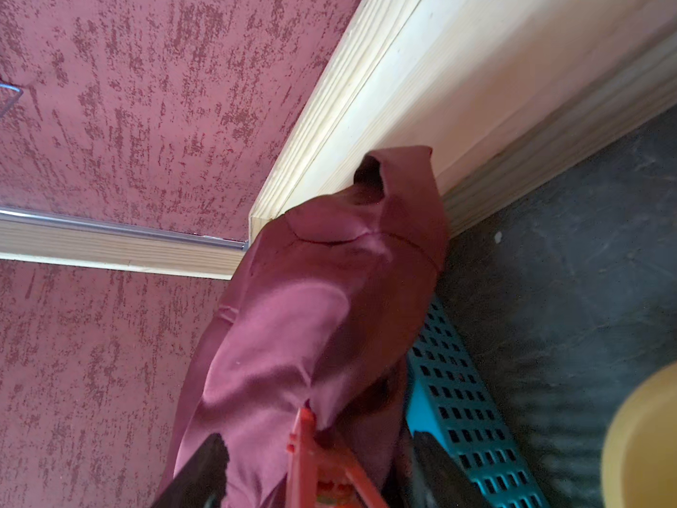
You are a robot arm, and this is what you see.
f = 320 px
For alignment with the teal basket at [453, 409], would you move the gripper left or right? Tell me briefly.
I'd say right.
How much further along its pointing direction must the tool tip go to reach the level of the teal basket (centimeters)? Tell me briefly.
6.3 centimeters along the approach axis.
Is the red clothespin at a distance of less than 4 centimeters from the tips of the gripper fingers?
yes
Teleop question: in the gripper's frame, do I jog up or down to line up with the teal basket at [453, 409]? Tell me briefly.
Go down.
